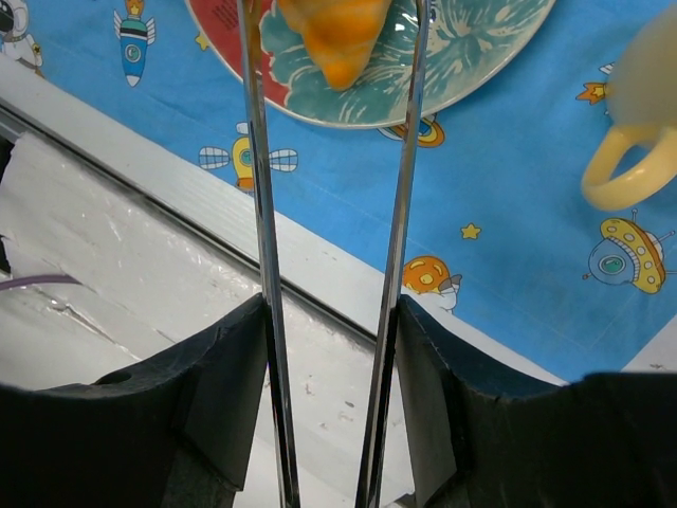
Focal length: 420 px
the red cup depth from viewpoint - Not in this picture
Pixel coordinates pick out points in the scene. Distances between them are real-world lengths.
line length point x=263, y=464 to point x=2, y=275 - 11 inches
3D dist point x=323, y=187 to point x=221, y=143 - 3 inches
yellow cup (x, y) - x=635, y=116
